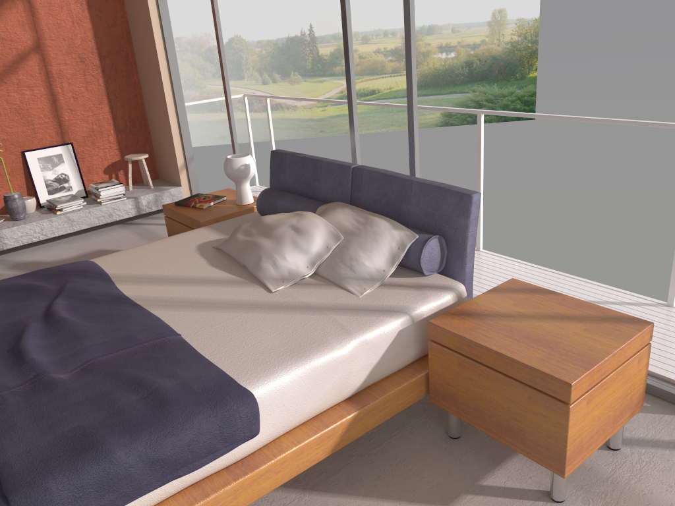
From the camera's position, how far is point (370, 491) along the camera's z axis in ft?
7.46

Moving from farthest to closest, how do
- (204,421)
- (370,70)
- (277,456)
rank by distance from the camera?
(370,70)
(277,456)
(204,421)

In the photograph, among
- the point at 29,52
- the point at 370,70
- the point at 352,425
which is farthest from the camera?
the point at 370,70

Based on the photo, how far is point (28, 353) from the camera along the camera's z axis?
2.20 m

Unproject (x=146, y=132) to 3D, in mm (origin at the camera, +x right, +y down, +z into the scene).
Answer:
(-2041, -1282, 6230)

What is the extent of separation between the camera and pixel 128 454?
1.72 metres

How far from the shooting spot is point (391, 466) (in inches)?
94.0

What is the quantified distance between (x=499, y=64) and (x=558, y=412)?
21725mm

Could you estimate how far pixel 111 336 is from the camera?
237 centimetres

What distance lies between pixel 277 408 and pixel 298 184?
1.86 metres

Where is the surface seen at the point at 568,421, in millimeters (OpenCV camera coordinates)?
(761, 557, 1926)

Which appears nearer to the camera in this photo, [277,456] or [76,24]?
[277,456]

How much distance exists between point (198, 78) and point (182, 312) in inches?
828

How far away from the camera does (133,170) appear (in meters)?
6.24

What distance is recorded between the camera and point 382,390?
236 centimetres

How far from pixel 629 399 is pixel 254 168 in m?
2.73

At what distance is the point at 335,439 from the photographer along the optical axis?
2.21 m

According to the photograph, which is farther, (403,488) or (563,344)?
(403,488)

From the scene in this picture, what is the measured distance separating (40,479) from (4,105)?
4.78 meters

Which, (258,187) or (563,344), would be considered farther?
(258,187)

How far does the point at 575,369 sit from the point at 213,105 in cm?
2193

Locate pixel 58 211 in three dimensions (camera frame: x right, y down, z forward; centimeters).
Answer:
(-259, -39, 542)

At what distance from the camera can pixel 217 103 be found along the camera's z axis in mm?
22275
